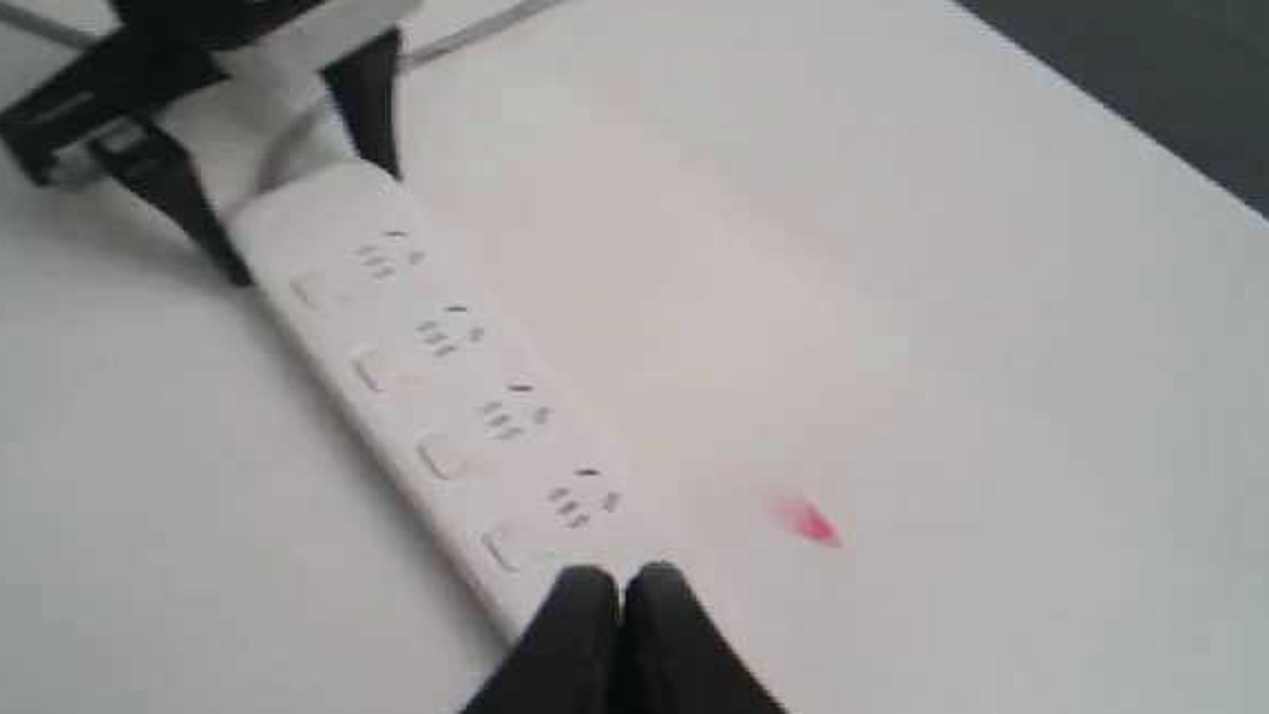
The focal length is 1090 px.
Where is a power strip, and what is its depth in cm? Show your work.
Position in the image: (522, 491)
Endpoints: (371, 448), (523, 338)
Size in the image = sqrt((523 - 371)**2 + (448 - 338)**2) = 188 px
Actual size ~ 7.3 cm
Depth = focal length * actual size / size in the image = 1090 * 7.3 / 188 = 42.3 cm
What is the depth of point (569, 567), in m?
0.39
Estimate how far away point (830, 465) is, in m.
0.45
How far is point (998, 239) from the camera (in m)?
0.52
